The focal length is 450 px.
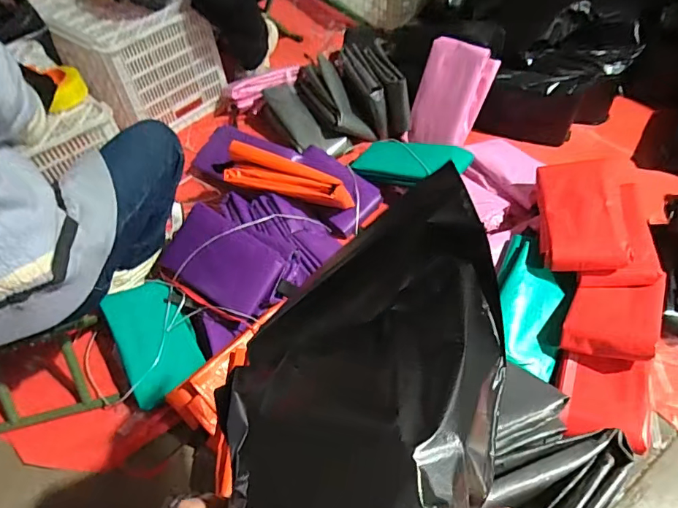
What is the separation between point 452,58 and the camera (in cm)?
137.5

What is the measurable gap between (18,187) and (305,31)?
1.678 m

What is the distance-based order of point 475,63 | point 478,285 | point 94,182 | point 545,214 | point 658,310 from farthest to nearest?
point 475,63 > point 545,214 > point 658,310 > point 94,182 > point 478,285

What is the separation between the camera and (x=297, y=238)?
1.113 m

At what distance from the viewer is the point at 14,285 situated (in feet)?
2.132

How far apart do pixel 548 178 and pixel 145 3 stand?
126.8cm

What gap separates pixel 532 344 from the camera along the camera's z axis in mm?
985

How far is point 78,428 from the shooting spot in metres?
0.944

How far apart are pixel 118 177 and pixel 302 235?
1.376ft

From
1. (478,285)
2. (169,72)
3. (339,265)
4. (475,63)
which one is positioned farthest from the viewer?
(169,72)

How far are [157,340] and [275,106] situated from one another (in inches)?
35.12

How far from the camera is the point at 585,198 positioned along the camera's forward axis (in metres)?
1.060

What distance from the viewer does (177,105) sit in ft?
5.144

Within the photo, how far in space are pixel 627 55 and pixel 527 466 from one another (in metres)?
1.299

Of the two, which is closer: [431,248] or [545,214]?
[431,248]

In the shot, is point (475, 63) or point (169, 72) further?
point (169, 72)

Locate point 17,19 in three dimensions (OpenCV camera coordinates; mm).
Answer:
(-945, -676, 1439)

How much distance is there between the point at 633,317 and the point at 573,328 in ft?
0.396

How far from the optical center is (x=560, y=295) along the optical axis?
1030 mm

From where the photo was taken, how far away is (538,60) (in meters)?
1.499

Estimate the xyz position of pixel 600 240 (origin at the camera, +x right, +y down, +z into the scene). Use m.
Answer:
(0.566, -0.022, 0.991)

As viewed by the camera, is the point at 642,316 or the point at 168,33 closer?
the point at 642,316

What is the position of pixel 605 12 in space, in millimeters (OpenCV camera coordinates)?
(889, -788, 1634)
